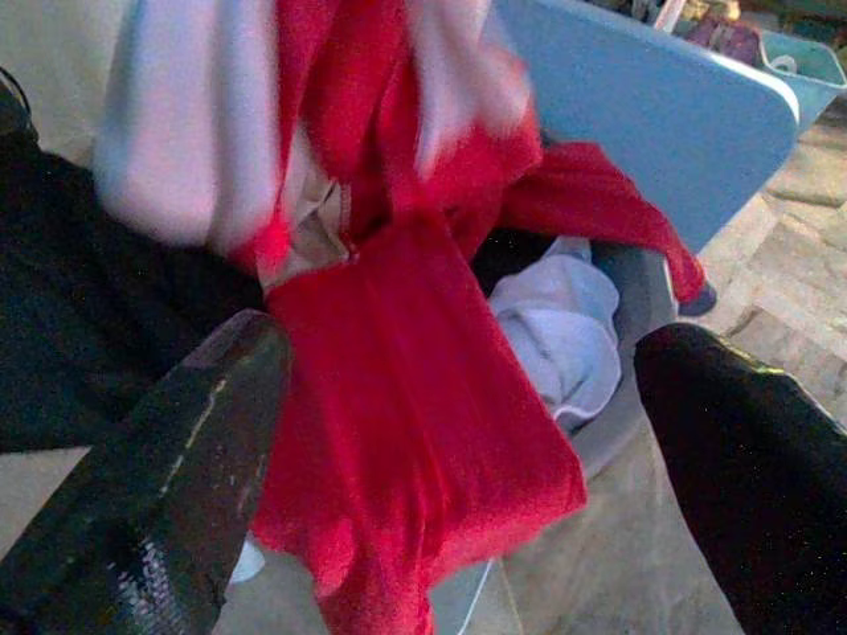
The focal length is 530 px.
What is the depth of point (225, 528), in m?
0.071
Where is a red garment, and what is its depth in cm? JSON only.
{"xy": [421, 459], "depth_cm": 18.0}
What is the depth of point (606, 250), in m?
0.316
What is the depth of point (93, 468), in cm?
6.0
